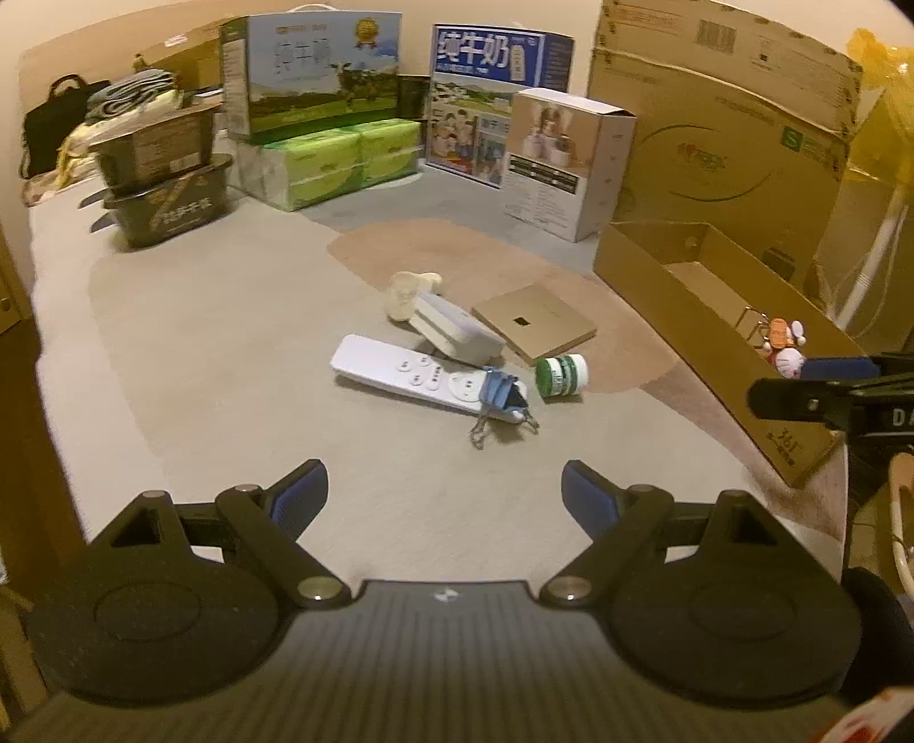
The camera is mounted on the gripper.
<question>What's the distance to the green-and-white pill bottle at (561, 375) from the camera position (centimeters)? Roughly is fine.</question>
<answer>It's about 31 centimeters away.</answer>
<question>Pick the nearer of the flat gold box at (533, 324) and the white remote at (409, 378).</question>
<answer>Looks like the white remote.</answer>
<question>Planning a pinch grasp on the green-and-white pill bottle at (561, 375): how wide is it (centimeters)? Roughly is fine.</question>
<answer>About 4 centimeters across.</answer>
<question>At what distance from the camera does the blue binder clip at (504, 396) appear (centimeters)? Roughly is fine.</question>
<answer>Roughly 27 centimeters from the viewpoint.</answer>
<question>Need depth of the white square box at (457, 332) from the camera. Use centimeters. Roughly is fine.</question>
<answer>Roughly 30 centimeters from the viewpoint.</answer>
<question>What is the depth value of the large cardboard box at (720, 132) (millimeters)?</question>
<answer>Depth: 422 millimeters.</answer>
